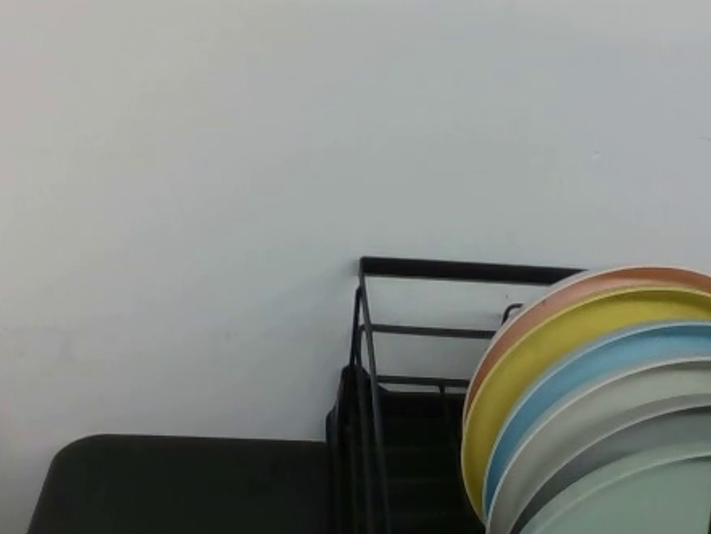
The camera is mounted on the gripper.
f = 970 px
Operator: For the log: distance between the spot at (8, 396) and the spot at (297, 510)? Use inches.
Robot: Just about 9.3 inches.
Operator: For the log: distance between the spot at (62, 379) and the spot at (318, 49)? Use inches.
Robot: Just about 12.2 inches.
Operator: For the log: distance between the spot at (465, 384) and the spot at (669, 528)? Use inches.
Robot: Just about 12.5 inches.
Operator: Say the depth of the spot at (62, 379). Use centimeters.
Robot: The camera is 72.3 centimeters from the spot at (62, 379).
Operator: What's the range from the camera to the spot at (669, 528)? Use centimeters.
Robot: Maybe 43.4 centimeters.
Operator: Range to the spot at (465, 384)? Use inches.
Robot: Somewhere near 29.3 inches.
